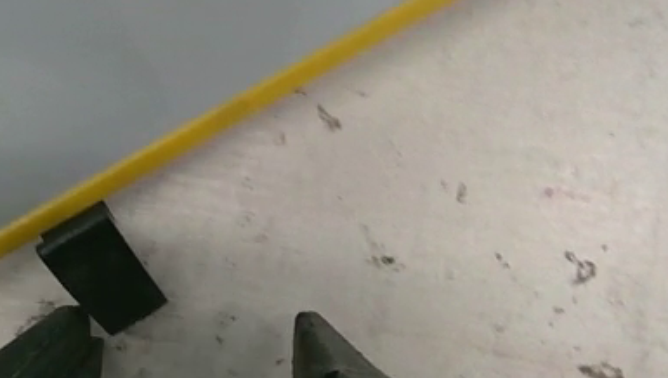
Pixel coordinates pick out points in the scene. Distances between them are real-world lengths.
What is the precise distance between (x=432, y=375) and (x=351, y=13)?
0.080 m

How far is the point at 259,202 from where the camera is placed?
0.518 ft

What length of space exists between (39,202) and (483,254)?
3.76 inches

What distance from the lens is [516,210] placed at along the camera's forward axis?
6.79 inches

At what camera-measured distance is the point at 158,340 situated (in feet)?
0.495

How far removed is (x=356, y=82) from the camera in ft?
0.541

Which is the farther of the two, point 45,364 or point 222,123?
point 222,123

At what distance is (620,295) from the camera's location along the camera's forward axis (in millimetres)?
178

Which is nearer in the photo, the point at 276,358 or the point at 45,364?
the point at 45,364

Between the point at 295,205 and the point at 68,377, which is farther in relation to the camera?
the point at 295,205

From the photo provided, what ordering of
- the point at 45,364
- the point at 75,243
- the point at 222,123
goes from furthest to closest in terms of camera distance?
the point at 222,123
the point at 75,243
the point at 45,364

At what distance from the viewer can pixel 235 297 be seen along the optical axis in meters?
0.155

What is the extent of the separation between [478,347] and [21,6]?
0.121 meters

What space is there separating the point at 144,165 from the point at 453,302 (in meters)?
0.073

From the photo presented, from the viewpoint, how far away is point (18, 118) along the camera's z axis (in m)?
0.146

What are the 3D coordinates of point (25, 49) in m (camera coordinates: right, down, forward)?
(-0.063, -0.029, 0.147)

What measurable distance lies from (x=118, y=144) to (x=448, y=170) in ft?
0.233

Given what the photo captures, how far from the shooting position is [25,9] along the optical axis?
14.8cm

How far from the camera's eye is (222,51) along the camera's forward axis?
0.158 metres

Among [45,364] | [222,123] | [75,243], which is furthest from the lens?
[222,123]

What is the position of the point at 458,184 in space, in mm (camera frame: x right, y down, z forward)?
(26, -1, 169)

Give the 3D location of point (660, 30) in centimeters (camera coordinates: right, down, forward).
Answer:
(7.2, -3.5, 18.4)

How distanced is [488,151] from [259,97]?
0.052m
